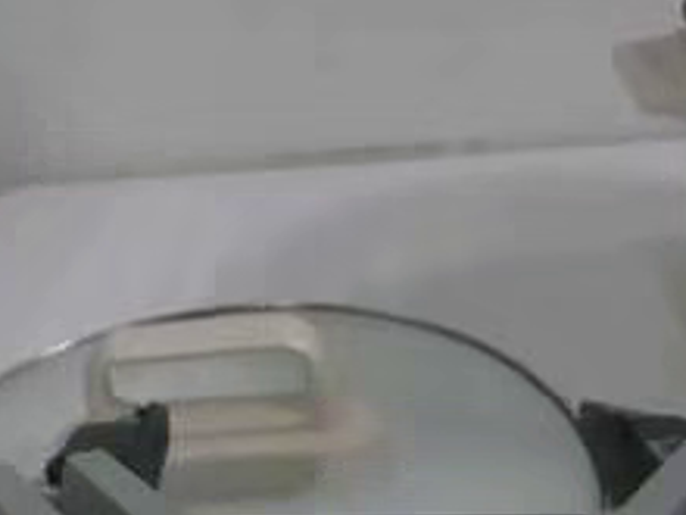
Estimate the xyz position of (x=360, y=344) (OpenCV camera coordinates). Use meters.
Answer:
(0.008, 0.040, 0.483)

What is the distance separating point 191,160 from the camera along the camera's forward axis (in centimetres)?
72.2

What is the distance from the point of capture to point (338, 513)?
38.0 centimetres

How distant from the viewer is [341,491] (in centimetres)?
39.1

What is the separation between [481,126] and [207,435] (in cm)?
40.1

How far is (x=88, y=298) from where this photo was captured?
55.5 cm

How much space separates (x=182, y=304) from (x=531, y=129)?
0.975 feet

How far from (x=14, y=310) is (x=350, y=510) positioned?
254 mm

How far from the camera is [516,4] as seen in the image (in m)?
0.676

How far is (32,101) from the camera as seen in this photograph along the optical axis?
703 millimetres

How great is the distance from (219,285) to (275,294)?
0.036 metres

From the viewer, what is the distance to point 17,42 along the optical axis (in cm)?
68.5

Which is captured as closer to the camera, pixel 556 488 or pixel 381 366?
pixel 556 488

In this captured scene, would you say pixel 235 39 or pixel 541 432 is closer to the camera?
pixel 541 432

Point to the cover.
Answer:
[254, 500]

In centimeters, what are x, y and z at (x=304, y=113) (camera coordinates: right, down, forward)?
(-2.8, -10.0, 70.8)

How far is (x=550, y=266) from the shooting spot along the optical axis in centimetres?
54.9

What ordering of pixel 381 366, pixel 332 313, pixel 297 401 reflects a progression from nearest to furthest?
pixel 297 401 → pixel 381 366 → pixel 332 313
